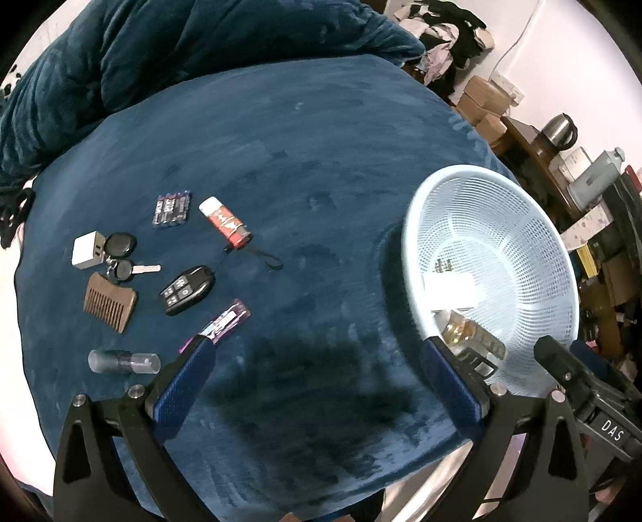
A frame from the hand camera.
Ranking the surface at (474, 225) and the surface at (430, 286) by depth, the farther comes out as the surface at (474, 225).
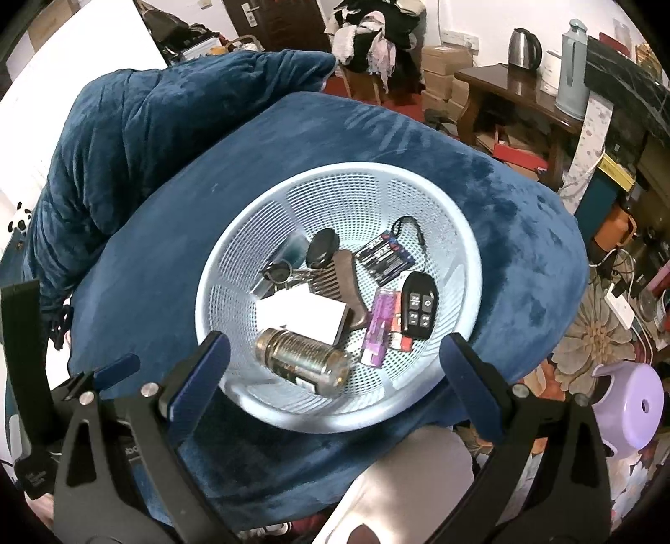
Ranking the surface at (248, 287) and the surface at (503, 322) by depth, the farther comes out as the surface at (248, 287).
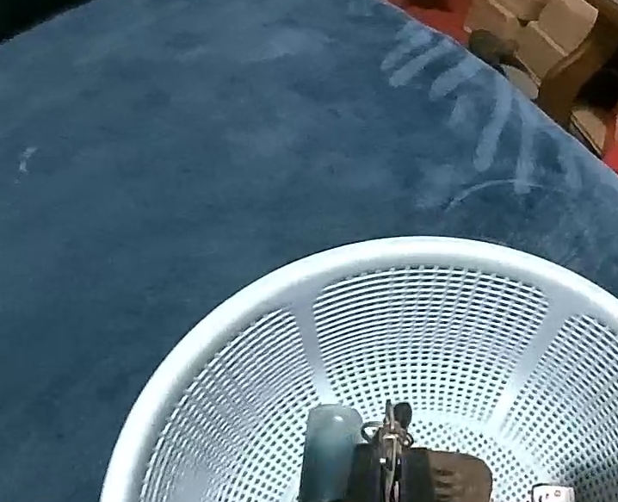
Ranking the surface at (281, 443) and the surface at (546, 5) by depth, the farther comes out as the surface at (546, 5).
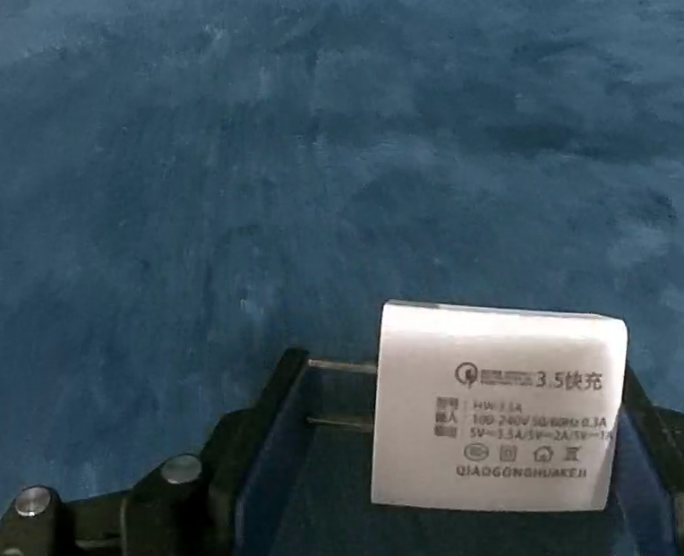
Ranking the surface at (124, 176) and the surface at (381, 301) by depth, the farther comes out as the surface at (124, 176).
